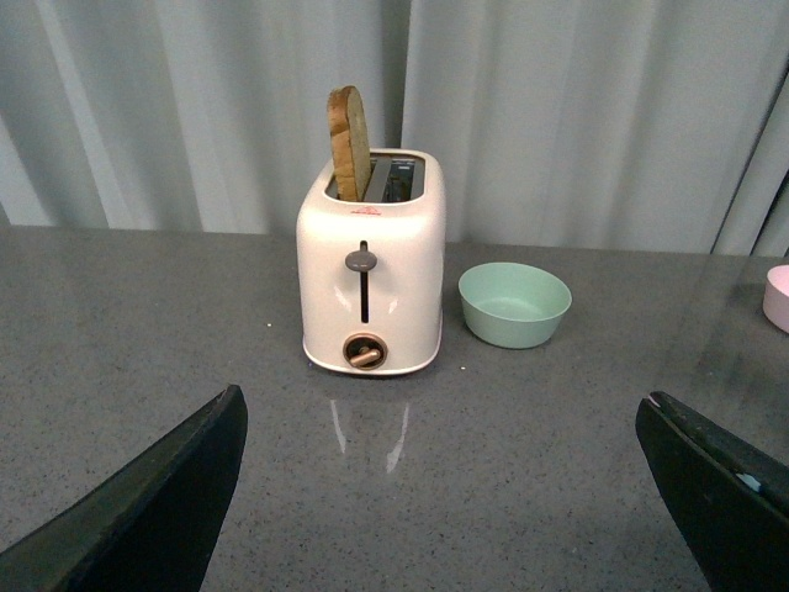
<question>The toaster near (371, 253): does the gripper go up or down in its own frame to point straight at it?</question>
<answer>down</answer>
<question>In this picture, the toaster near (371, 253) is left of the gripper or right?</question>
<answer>left</answer>
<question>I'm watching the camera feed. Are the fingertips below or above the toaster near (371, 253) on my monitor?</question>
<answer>below</answer>
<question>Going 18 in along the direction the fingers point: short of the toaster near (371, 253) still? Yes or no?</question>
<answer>no</answer>
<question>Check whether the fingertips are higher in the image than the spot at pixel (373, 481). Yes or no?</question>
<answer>yes</answer>
